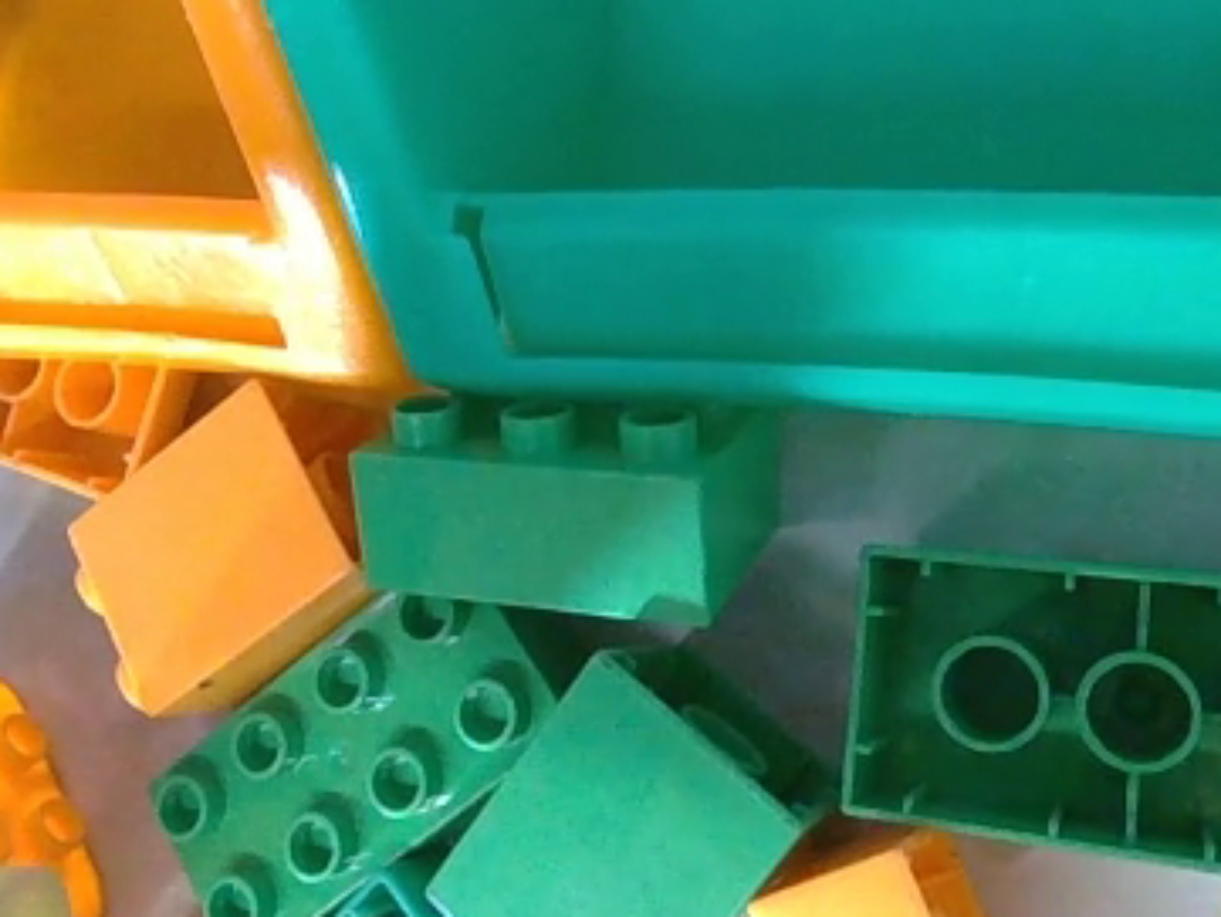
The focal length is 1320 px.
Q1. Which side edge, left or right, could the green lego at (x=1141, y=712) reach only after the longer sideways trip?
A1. left

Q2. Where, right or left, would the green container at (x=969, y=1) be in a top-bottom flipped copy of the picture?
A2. right

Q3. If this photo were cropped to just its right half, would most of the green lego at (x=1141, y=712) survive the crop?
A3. yes

